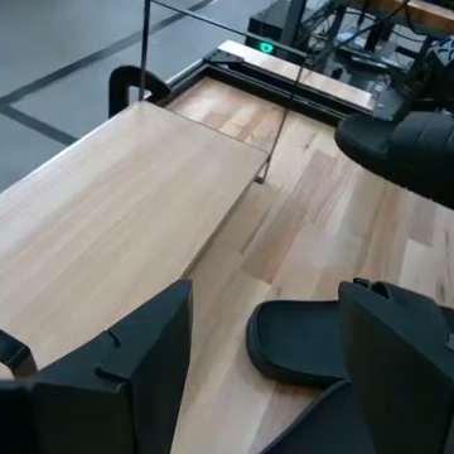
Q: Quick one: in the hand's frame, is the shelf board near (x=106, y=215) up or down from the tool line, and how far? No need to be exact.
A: Down by 7 cm.
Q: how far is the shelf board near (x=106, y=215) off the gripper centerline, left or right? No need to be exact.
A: Left by 14 cm.
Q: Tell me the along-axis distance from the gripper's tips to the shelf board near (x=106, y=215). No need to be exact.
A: 31 cm.
